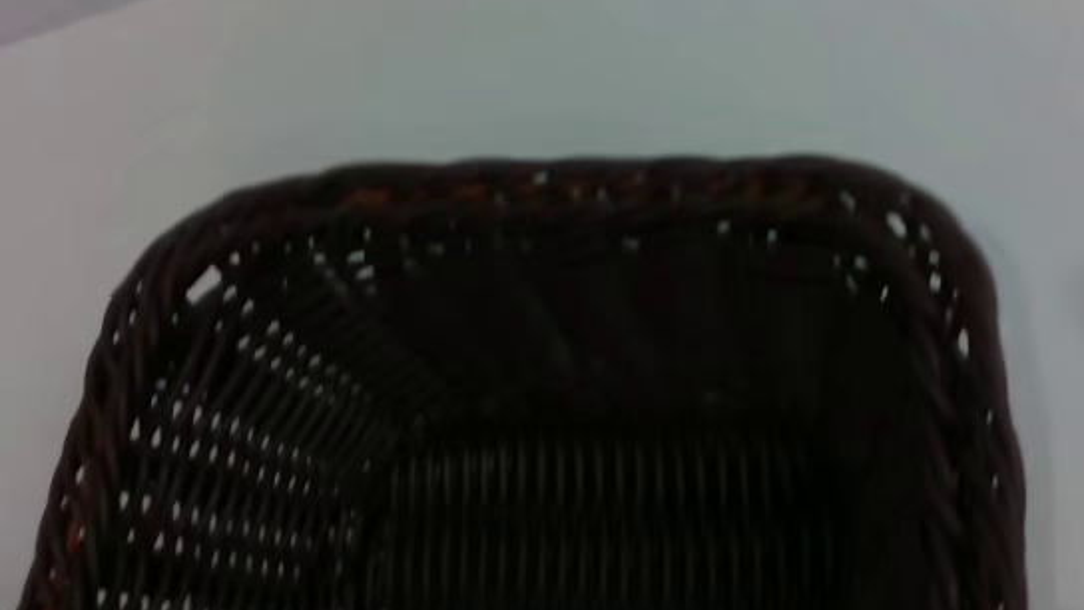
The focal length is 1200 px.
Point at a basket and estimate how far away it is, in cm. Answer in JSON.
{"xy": [539, 445], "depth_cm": 35.8}
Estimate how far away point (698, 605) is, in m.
0.327
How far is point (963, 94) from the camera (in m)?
0.368
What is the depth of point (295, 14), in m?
0.466
